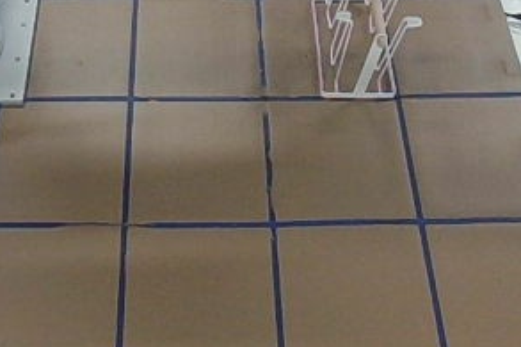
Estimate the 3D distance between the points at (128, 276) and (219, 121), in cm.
31.5
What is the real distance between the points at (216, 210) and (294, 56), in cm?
34.4
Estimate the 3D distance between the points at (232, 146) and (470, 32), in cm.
52.1
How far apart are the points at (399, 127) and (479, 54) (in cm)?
23.1
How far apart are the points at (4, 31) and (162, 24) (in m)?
0.296
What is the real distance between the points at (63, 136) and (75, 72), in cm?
13.5
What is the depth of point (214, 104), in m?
1.176
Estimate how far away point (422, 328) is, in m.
0.977
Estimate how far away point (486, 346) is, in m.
0.961
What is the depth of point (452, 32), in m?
1.248
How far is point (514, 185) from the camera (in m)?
1.089
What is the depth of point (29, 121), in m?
1.162
